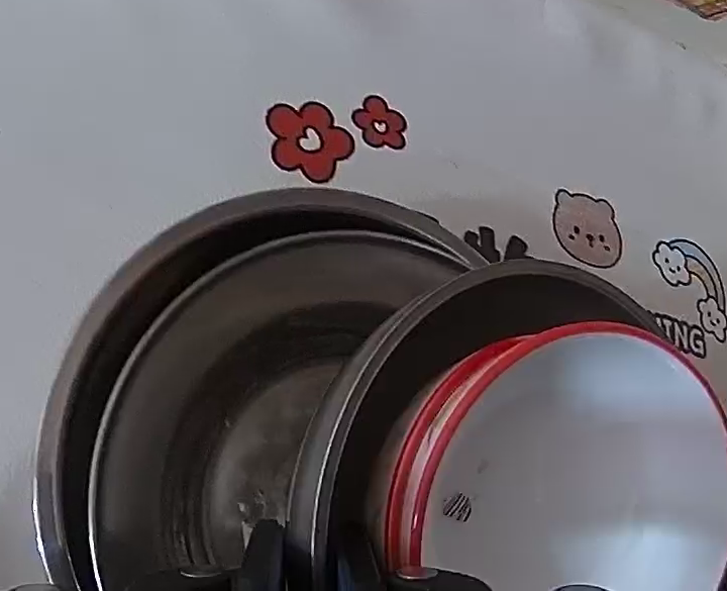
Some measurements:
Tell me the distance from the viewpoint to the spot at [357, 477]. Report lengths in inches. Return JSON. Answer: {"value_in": 5.4}
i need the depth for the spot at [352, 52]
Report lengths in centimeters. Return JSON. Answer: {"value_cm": 27.0}
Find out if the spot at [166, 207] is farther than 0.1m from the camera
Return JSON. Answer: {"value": true}
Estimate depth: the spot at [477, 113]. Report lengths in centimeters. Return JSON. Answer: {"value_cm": 29.0}
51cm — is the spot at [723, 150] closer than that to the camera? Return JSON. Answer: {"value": true}
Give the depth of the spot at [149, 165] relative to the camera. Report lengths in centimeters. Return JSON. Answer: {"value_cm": 22.3}
